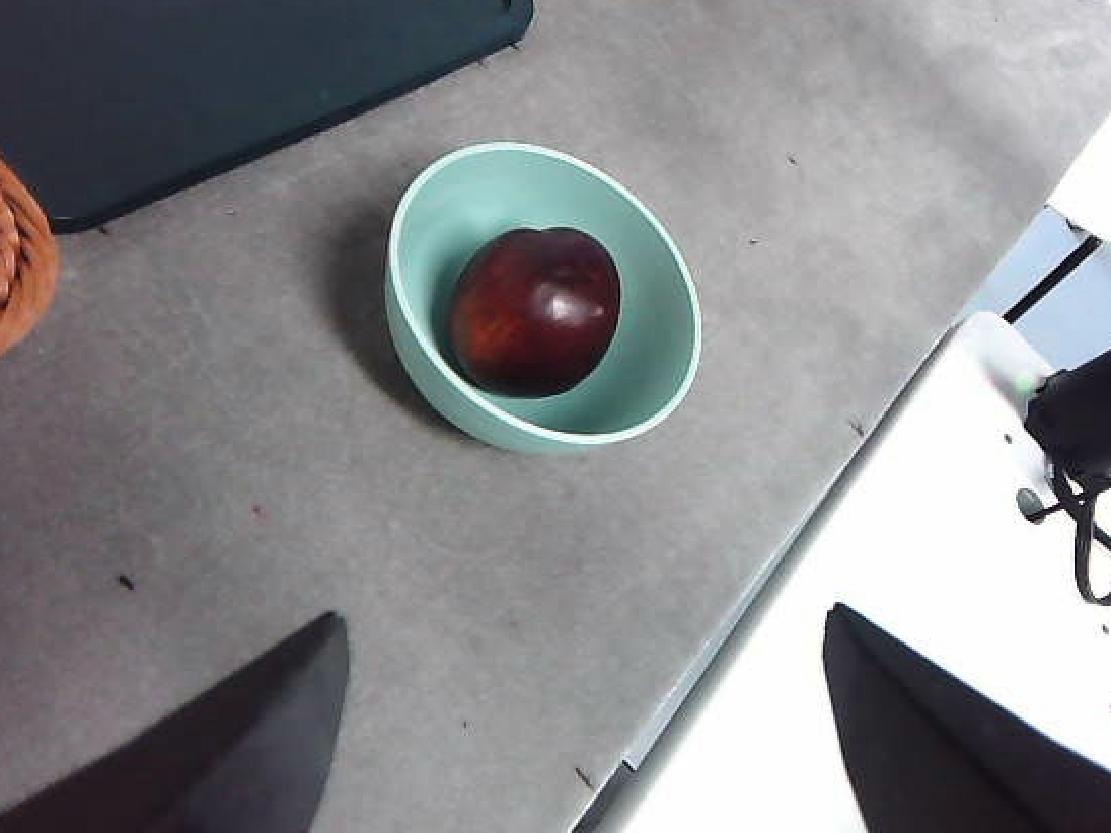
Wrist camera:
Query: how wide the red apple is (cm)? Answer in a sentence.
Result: The red apple measures 6.1 centimeters across.
